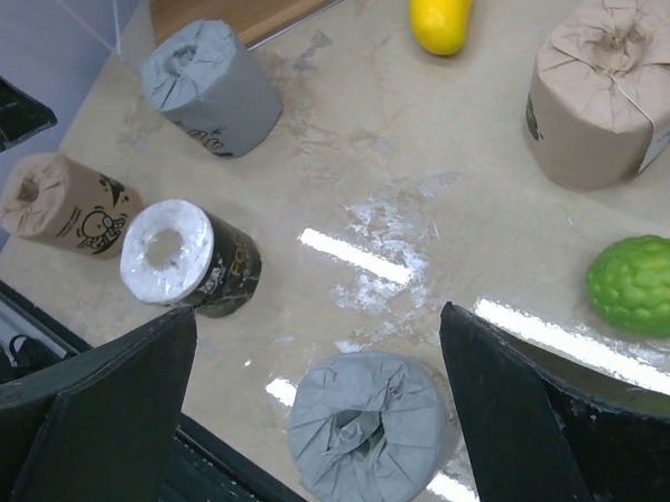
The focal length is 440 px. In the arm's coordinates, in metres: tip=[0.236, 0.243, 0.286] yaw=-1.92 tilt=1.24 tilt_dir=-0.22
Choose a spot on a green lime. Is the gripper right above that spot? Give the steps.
Green lime: at (629, 277)
Going straight down, the gripper lands at: (405, 362)
Offset right in the picture ~ 0.148 m
Offset up in the picture ~ 0.055 m
Picture right, in the arm's axes = (cos(yaw), sin(yaw)) = (cos(-1.92), sin(-1.92)) = (-0.342, -0.940)
Picture up, in the arm's axes = (-sin(yaw), cos(yaw)) = (0.940, -0.342)
Move = offset right * picture right + offset up * picture up = 0.148 * (-0.342, -0.940) + 0.055 * (0.940, -0.342) = (0.001, -0.158) m
New position = tip + move = (0.236, 0.243) + (0.001, -0.158) = (0.237, 0.085) m
Length of the move = sqrt(0.001**2 + (-0.158)**2) = 0.158 m
Lined up (within 0.02 m)? 0.158 >= 0.02, so no
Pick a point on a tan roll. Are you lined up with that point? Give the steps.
Tan roll: at (58, 203)
Going straight down, the gripper lands at: (405, 362)
Offset right in the picture ~ -0.347 m
Offset up in the picture ~ 0.176 m
Picture right, in the arm's axes = (cos(yaw), sin(yaw)) = (cos(-1.92), sin(-1.92)) = (-0.342, -0.940)
Picture up, in the arm's axes = (-sin(yaw), cos(yaw)) = (0.940, -0.342)
Move = offset right * picture right + offset up * picture up = -0.347 * (-0.342, -0.940) + 0.176 * (0.940, -0.342) = (0.284, 0.266) m
New position = tip + move = (0.236, 0.243) + (0.284, 0.266) = (0.520, 0.509) m
Length of the move = sqrt(0.284**2 + 0.266**2) = 0.389 m
Lined up (within 0.02 m)? 0.389 >= 0.02, so no
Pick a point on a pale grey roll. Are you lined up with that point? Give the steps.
Pale grey roll: at (203, 80)
Going straight down, the gripper lands at: (405, 362)
Offset right in the picture ~ -0.174 m
Offset up in the picture ~ 0.272 m
Picture right, in the arm's axes = (cos(yaw), sin(yaw)) = (cos(-1.92), sin(-1.92)) = (-0.342, -0.940)
Picture up, in the arm's axes = (-sin(yaw), cos(yaw)) = (0.940, -0.342)
Move = offset right * picture right + offset up * picture up = -0.174 * (-0.342, -0.940) + 0.272 * (0.940, -0.342) = (0.315, 0.071) m
New position = tip + move = (0.236, 0.243) + (0.315, 0.071) = (0.551, 0.314) m
Length of the move = sqrt(0.315**2 + 0.071**2) = 0.323 m
Lined up (within 0.02 m)? 0.323 >= 0.02, so no
